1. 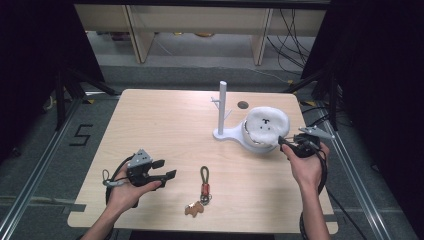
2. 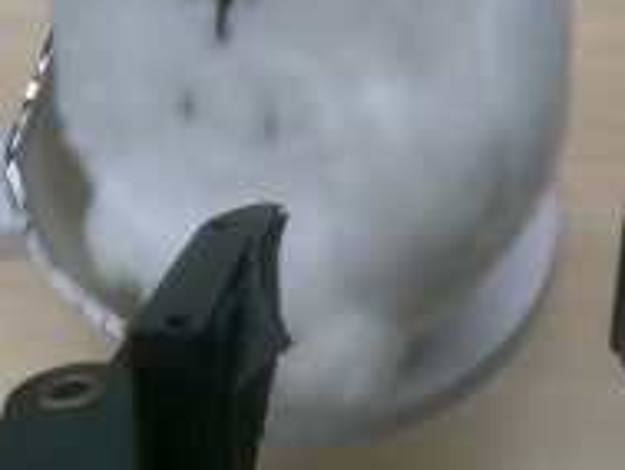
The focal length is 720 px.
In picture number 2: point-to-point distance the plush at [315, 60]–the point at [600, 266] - 15cm.
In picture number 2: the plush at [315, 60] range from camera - 14cm.
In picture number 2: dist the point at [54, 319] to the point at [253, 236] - 20cm.
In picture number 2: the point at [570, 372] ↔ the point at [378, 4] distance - 15cm.
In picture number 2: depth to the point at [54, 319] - 27cm.
